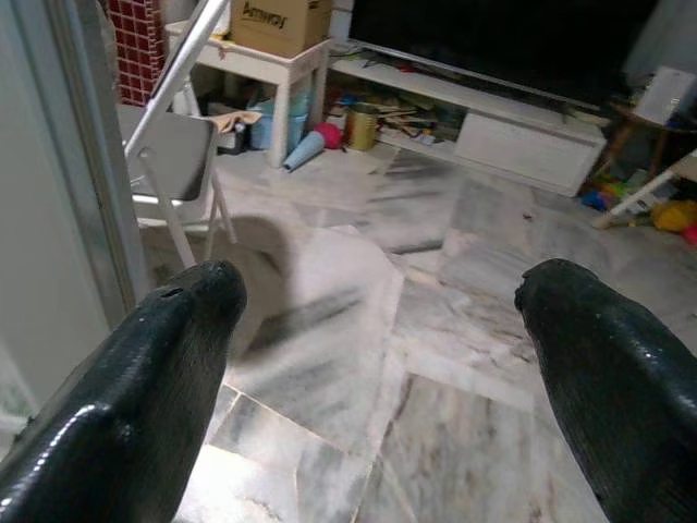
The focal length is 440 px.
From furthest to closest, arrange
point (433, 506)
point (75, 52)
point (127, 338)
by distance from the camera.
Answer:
point (433, 506) > point (75, 52) > point (127, 338)

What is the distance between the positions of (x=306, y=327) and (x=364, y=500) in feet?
1.375

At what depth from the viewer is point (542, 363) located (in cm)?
9.2

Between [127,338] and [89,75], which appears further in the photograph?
[89,75]

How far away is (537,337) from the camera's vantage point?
0.096m

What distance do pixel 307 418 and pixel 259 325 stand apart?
10.62 inches

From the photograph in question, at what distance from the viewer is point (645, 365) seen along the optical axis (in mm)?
62

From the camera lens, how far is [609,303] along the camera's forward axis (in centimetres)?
7.7

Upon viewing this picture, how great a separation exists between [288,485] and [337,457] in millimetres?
106

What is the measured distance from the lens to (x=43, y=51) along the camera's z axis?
0.917 ft

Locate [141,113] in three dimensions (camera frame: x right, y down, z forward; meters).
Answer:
(-0.446, -0.316, 0.974)

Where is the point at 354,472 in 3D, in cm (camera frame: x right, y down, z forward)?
(1.9, 40.7, 84.6)

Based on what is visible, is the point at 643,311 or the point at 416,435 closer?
the point at 643,311

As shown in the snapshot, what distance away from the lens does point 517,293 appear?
112 millimetres

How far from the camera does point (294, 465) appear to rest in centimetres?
83.8

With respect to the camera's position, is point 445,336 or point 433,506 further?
point 445,336

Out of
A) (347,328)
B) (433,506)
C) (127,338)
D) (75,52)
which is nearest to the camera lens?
(127,338)

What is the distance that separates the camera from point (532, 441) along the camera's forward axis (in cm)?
96.1

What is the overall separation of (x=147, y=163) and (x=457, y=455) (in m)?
0.801

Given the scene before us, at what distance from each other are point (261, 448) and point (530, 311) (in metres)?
0.855

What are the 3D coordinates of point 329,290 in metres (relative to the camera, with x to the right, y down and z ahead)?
(-0.042, 0.088, 1.220)

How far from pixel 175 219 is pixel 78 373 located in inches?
29.95

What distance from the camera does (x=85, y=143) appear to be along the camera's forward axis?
327mm
